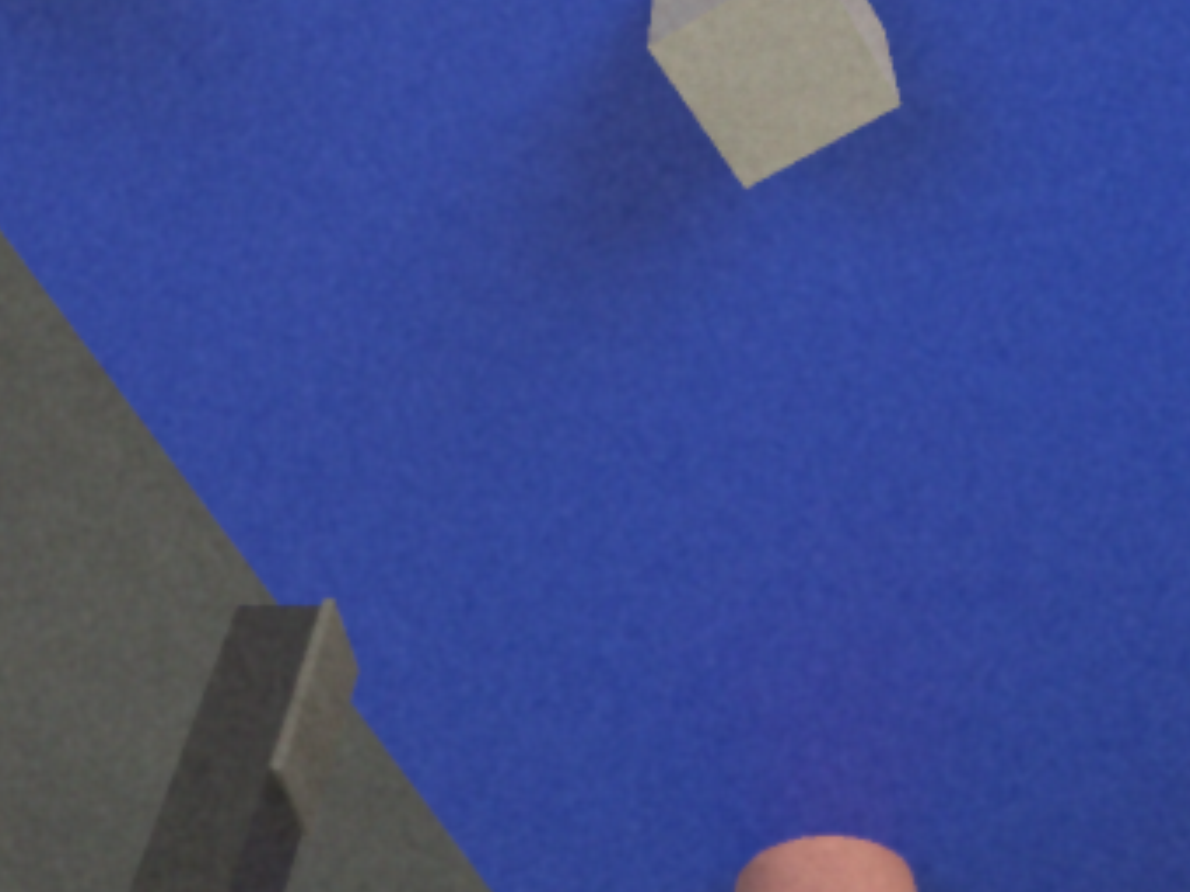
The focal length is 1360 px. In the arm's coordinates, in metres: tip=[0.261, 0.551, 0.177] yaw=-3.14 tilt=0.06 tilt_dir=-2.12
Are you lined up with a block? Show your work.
Block: pixel (771, 40)
Spot straight below the gripper: (761, 112)
Error right in the image ≈ 0.001 m
Error up in the image ≈ 0.012 m
Image right, in the arm's axes = (cos(yaw), sin(yaw)) = (cos(-3.14), sin(-3.14)) = (-1.000, -0.002)
Image up, in the arm's axes = (-sin(yaw), cos(yaw)) = (0.002, -1.000)
Move = error right × image right + error up × image up = 0.001 × (-1.000, -0.002) + 0.012 × (0.002, -1.000) = (-0.001, -0.012) m
New position = tip + move = (0.261, 0.551) + (-0.001, -0.012) = (0.260, 0.539) m
Length of the move = √((-0.001)² + (-0.012)²) = 0.012 m
Lined up (within 0.02 m)? 0.012 < 0.02, so yes
